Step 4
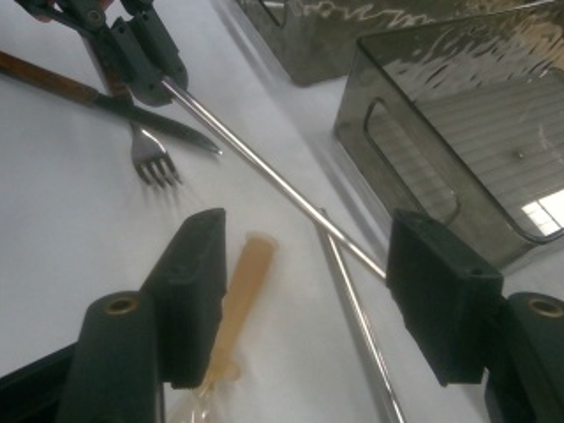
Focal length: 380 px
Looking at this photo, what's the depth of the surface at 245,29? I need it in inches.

13.9 in

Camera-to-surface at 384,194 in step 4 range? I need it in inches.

10.0 in

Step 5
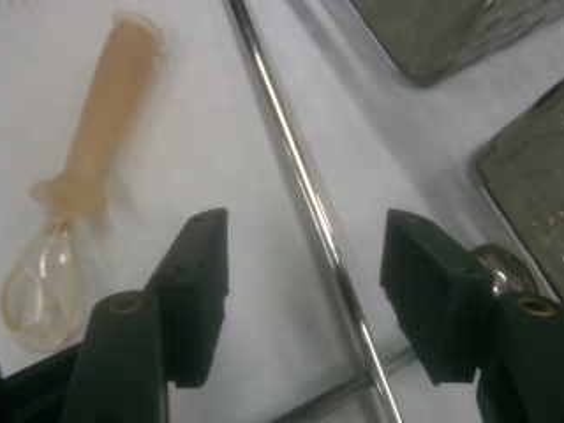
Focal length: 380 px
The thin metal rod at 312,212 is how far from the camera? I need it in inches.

5.8 in

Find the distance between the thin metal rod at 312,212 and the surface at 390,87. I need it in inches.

2.6 in

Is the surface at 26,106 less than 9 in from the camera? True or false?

true

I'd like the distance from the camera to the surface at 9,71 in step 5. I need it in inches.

6.2 in

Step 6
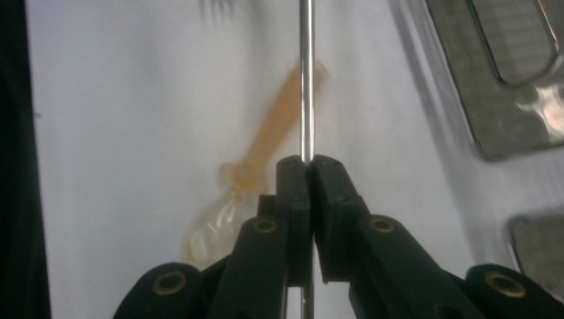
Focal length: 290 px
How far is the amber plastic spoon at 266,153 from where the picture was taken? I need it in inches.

6.0 in

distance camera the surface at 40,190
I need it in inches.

6.0 in

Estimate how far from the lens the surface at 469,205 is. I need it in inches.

6.6 in

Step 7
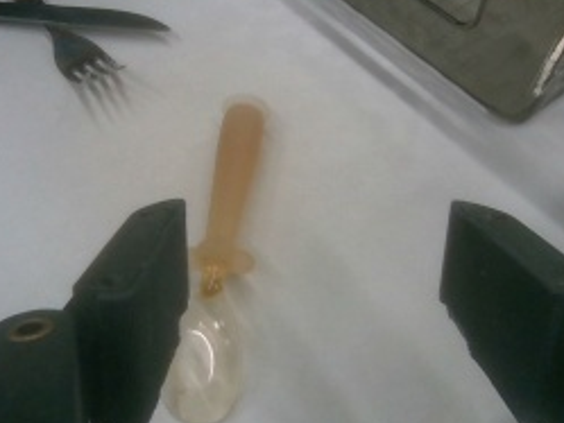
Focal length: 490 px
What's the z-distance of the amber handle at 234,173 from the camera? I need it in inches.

7.7 in

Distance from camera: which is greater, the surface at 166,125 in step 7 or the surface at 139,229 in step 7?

the surface at 166,125 in step 7

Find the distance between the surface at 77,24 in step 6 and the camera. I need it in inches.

6.7 in

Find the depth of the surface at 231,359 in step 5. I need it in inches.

5.3 in

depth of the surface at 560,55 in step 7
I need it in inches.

7.3 in

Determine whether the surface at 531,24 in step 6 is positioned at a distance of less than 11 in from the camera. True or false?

true

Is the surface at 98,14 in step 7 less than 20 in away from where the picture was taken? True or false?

true

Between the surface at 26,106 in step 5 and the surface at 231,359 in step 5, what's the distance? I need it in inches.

5.1 in

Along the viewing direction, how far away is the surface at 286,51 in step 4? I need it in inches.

12.3 in

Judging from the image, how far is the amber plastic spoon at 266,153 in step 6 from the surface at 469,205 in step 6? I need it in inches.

4.8 in

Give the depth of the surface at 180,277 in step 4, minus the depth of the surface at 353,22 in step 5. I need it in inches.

-4.0 in

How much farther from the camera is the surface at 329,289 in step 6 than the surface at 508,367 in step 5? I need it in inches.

3.5 in

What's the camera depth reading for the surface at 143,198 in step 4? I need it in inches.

9.6 in

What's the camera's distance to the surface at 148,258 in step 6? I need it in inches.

5.8 in

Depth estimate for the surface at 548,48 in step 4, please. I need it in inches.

13.4 in

